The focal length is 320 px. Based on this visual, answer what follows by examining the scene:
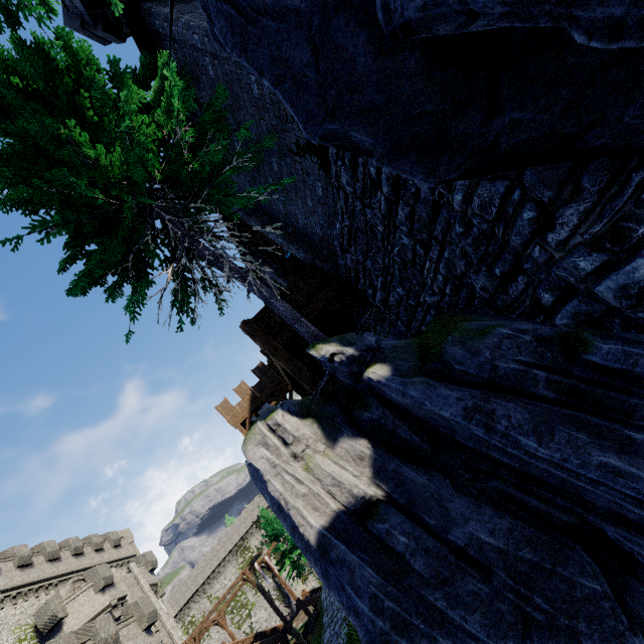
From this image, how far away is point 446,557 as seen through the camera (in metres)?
3.06

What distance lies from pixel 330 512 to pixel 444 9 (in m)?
4.32

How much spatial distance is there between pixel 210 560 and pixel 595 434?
212 feet

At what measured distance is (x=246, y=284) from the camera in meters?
5.83

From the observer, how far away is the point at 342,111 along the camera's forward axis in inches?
103

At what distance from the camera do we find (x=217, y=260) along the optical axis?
6578 mm

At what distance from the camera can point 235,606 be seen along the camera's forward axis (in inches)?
1923

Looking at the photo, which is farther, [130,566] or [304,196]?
[130,566]

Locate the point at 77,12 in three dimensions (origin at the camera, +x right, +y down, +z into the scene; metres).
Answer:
(-11.54, -14.64, 15.23)

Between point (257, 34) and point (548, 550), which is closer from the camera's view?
point (257, 34)

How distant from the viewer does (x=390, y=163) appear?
271 centimetres

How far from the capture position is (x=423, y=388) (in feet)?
11.0

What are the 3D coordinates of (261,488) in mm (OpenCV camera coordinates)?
(-849, 2321, 4488)

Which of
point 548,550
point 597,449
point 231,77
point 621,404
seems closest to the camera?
point 597,449

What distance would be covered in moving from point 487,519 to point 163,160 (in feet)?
27.0

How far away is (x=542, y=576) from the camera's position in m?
2.81

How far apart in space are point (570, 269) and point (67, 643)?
27055mm

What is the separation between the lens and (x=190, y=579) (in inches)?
1992

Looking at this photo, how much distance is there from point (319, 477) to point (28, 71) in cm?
791

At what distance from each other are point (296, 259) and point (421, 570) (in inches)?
399

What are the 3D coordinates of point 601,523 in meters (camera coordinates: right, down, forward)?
(2.47, 1.78, 2.84)

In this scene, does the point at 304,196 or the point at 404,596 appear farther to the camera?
the point at 304,196

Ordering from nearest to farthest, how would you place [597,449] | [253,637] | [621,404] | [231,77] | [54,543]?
[597,449]
[621,404]
[231,77]
[253,637]
[54,543]
